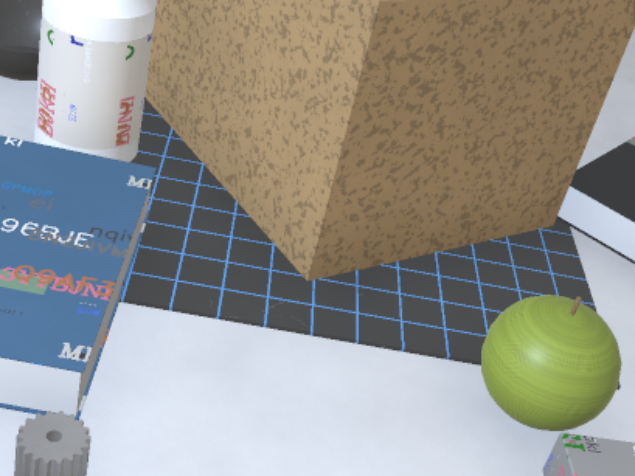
- Which is closer to where the photo was taken from, the spot at pixel 22,360 or the spot at pixel 603,279?
- That would be the spot at pixel 22,360.
- Depth-wise, the gear at 52,456 or the bowl at 0,28: which comes first?
- Looks like the gear.
- How far are the bowl at 0,28 and the gear at 52,456 from each other?
- Straight line: 41.5 cm.
- Estimate the camera's range to the spot at pixel 188,303.
- I'd estimate 55.1 cm.
- Depth check: which is nearer the camera, the spot at pixel 435,208 or the spot at pixel 162,386?
- Pretty sure it's the spot at pixel 162,386.
- I'd like to know the distance between the spot at pixel 162,386 and the spot at pixel 22,360.
- Close to 7.6 cm.
- I want to know how far the spot at pixel 188,303 is from the spot at pixel 111,343.
- Looks like 5.1 cm.
